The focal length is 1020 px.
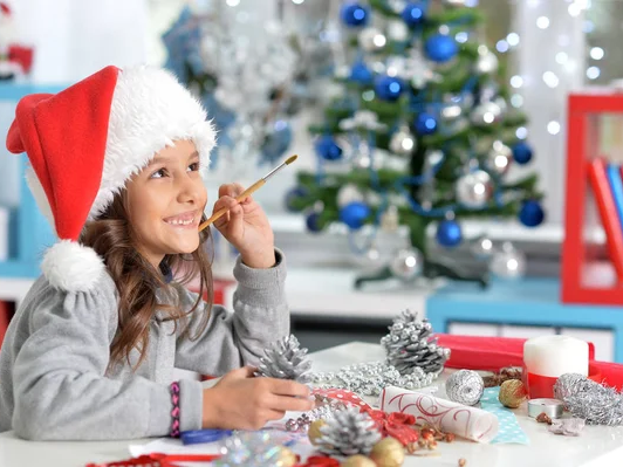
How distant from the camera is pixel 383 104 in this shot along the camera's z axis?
2696mm

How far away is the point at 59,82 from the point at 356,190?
1.03 metres

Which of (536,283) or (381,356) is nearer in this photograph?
(381,356)

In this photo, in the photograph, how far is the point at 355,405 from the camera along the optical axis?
47.5 inches

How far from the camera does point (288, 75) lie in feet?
9.90

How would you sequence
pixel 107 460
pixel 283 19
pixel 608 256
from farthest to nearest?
pixel 283 19
pixel 608 256
pixel 107 460

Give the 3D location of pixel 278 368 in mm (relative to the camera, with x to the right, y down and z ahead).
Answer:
(-39, 156, 1181)

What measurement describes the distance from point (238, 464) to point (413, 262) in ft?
5.86

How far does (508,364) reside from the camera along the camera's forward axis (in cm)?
143

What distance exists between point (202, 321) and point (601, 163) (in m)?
1.47

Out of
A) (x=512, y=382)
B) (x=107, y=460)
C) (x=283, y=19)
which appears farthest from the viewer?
(x=283, y=19)

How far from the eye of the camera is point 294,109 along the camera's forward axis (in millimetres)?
3115

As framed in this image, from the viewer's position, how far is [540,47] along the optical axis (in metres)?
3.11

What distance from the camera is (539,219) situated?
8.92 ft

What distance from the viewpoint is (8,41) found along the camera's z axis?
2802mm

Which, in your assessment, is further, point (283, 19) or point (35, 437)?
point (283, 19)

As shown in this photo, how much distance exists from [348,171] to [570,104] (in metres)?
0.71

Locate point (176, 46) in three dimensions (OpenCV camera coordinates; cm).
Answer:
(-41, -56, 307)

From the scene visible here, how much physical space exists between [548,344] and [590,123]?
4.78 ft

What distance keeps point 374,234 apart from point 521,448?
173 centimetres

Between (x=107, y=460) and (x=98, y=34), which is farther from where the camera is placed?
(x=98, y=34)

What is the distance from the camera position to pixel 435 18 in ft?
8.85

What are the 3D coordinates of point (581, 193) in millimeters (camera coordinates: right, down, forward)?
(675, -100, 2567)
